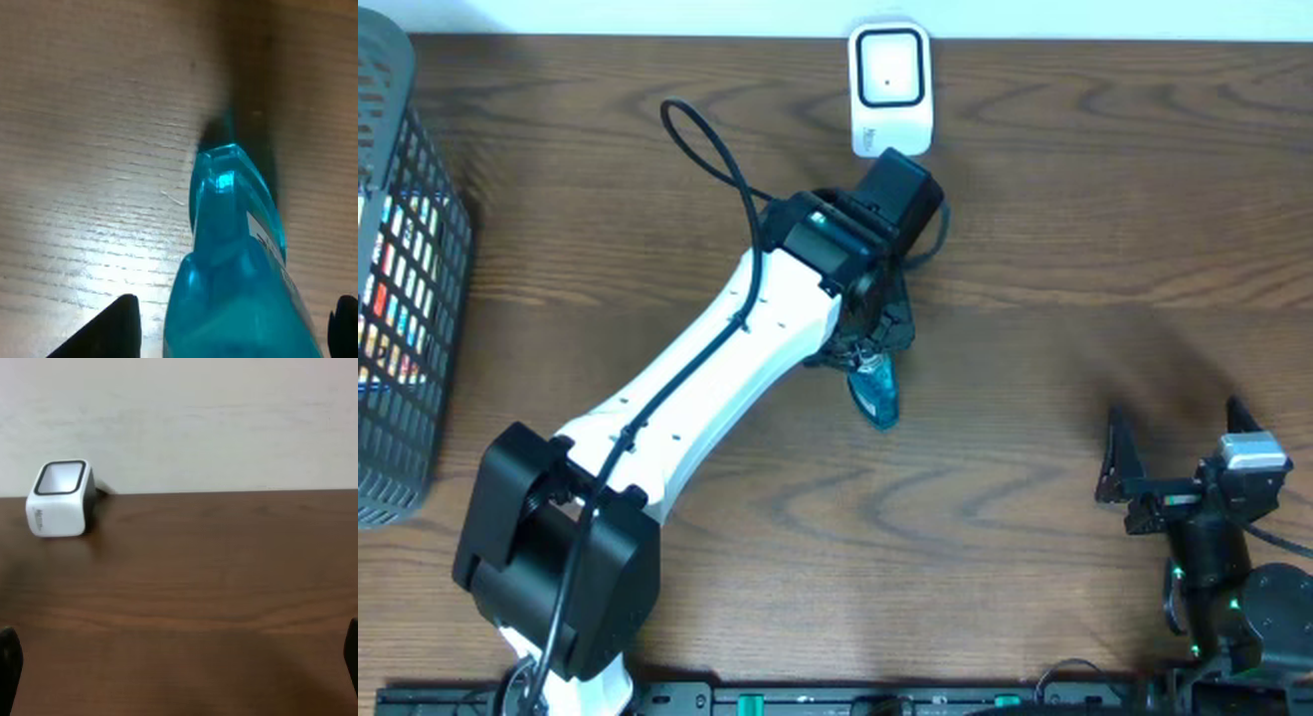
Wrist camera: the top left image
* **pixel (43, 272) distance to camera (cm):** 22.8
* **estimated depth of pixel (324, 192) (cm):** 21.5
* **real distance pixel (43, 272) to pixel (23, 271) (cm):** 1.0
* **depth at pixel (200, 127) (cm):** 20.5
* **pixel (189, 238) depth (from camera) (cm):** 22.2
* **est. distance pixel (189, 238) to pixel (200, 127) (cm):** 6.0
* **depth to pixel (93, 295) (cm):** 23.3
